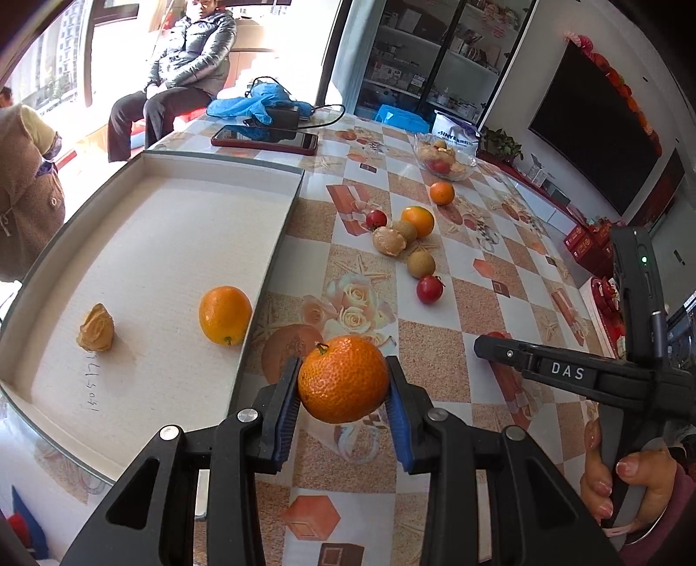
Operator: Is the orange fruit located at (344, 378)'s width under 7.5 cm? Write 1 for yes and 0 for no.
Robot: 1
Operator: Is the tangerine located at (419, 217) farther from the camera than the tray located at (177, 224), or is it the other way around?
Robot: the tangerine
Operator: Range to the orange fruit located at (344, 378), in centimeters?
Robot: ~9.2 cm
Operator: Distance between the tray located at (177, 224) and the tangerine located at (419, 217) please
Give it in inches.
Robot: ~9.3 in
